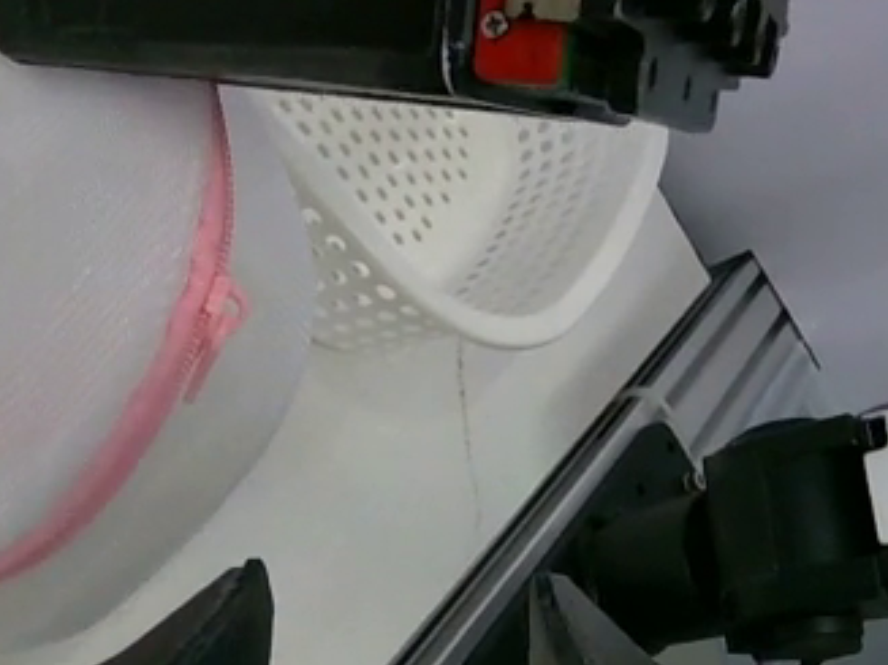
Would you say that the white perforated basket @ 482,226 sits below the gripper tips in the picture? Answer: no
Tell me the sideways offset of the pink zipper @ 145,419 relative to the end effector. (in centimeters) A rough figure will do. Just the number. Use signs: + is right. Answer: -4
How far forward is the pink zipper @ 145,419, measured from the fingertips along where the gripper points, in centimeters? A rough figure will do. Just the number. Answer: 2
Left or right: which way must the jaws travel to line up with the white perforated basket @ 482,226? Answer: right
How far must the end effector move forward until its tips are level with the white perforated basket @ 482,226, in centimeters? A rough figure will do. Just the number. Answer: 32
